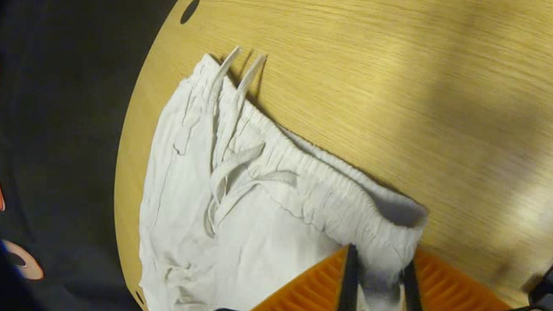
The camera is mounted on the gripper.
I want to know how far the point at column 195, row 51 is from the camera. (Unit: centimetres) 32.2 centimetres.
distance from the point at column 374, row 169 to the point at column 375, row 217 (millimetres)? 33 millimetres.
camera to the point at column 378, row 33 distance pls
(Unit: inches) 6.0 inches.
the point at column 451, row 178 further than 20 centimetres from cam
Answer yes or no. No.
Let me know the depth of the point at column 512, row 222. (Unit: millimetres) 93 millimetres.
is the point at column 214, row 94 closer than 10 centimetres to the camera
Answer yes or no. No.
